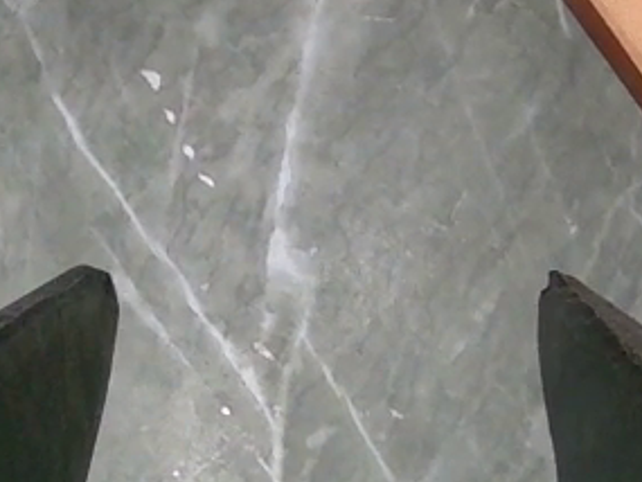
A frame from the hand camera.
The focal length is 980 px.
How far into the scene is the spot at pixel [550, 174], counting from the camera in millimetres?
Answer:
277 mm
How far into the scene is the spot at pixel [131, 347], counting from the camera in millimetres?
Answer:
269 mm
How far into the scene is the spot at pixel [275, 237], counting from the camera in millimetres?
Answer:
267 mm
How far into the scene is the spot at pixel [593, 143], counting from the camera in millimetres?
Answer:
277 mm
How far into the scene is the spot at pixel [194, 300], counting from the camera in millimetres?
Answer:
268 mm
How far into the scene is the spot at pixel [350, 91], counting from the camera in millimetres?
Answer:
258 mm
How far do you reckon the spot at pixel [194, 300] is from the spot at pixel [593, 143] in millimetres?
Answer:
121 mm
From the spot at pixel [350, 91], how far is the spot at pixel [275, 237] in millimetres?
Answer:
45 mm
